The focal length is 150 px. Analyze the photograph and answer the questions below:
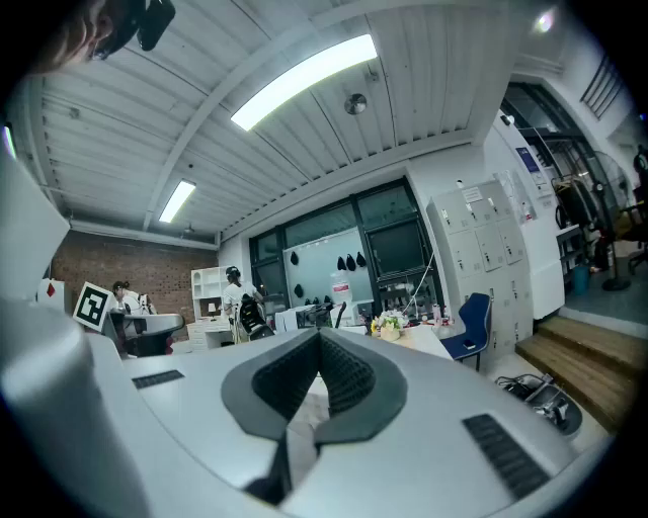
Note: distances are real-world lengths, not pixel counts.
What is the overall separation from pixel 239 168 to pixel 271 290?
2.487 meters

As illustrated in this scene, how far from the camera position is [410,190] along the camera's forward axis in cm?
217.0

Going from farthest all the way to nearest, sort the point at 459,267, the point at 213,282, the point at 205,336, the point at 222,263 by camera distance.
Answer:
the point at 222,263, the point at 213,282, the point at 205,336, the point at 459,267

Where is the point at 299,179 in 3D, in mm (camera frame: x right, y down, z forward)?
(-382, -1252, 2408)

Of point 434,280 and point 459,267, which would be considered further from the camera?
point 434,280

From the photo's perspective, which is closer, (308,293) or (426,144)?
(426,144)

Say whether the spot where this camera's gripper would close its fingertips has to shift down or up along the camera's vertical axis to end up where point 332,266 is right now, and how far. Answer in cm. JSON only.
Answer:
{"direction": "down", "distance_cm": 16.3}

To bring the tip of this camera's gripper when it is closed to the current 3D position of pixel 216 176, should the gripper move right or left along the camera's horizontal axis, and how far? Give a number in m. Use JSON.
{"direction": "left", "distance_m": 1.558}

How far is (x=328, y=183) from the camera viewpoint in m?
2.406

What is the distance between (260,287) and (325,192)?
2.531 metres

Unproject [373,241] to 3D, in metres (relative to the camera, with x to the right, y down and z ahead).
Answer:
(0.839, -0.213, 2.443)

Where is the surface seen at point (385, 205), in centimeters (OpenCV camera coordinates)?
(107.9, -82.6, 244.6)

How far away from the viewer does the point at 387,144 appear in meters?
1.870

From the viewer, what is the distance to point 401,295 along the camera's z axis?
219.6 cm

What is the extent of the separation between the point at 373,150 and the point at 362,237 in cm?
135.5

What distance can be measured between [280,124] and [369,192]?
1.737 meters

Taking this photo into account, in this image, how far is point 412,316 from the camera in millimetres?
2153

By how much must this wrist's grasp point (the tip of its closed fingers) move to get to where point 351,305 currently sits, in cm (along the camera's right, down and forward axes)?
(39.9, 61.6, 183.3)

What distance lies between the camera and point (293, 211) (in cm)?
283.2

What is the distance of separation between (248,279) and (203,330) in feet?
4.805

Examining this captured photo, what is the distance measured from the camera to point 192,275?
287.6 cm

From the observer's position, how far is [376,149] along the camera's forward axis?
77.16 inches

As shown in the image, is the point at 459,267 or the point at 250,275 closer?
the point at 459,267

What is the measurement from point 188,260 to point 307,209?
315.6 cm

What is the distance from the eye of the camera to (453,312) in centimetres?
140.8

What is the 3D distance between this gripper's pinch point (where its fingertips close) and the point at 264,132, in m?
2.079

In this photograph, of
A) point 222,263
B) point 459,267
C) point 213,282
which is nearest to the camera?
point 459,267
